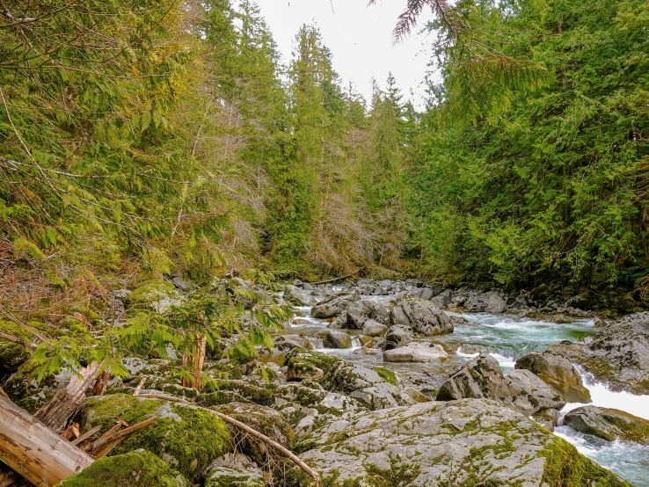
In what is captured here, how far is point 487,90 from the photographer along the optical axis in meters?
3.61

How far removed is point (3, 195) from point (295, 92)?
24.0m

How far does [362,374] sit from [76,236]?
4465mm

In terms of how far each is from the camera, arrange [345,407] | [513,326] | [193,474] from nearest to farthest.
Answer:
1. [193,474]
2. [345,407]
3. [513,326]

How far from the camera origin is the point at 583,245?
13242 mm

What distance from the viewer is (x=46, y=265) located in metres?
3.09

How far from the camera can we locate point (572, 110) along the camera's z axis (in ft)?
41.4

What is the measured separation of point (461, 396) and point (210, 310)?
16.5 feet

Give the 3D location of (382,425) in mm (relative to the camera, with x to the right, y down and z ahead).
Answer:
(491, 1554, 3234)

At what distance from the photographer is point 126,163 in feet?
11.8

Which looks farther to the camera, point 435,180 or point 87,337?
point 435,180

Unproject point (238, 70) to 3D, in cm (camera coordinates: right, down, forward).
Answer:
(-558, -1124, 2470)

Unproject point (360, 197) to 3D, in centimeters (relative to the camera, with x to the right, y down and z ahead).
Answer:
(285, -369, 3038)

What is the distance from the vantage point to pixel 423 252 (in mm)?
27578

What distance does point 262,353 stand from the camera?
8797 millimetres

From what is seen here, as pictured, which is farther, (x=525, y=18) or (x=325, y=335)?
(x=525, y=18)

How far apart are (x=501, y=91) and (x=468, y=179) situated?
47.9 ft

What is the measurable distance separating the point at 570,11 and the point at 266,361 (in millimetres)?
17064

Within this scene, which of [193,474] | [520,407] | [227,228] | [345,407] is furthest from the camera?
[520,407]

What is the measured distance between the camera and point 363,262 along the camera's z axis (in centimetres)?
2919

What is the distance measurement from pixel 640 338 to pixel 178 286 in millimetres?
14233

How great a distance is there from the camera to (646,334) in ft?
30.2

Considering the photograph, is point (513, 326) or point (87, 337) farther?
point (513, 326)
